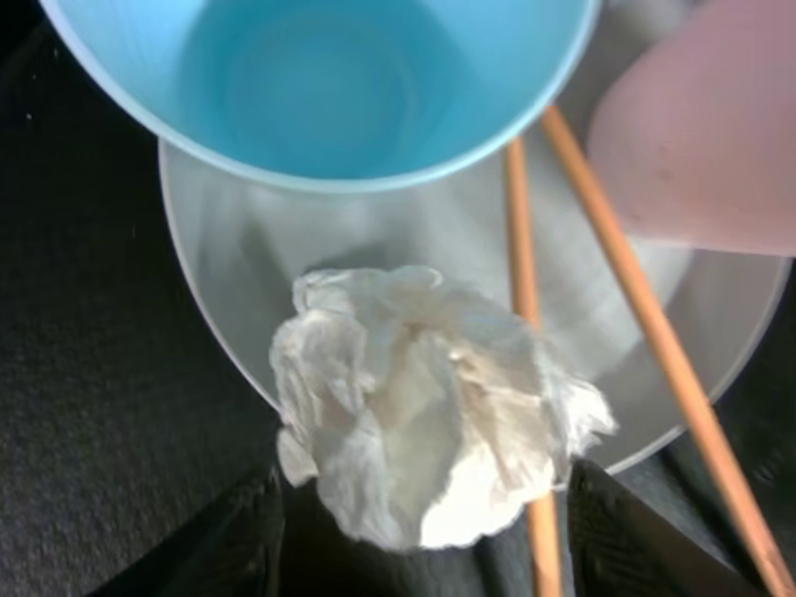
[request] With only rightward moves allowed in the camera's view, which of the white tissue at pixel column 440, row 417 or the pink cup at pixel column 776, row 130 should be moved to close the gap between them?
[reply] the white tissue
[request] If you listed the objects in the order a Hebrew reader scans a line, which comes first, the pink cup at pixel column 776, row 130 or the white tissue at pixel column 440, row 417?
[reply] the pink cup
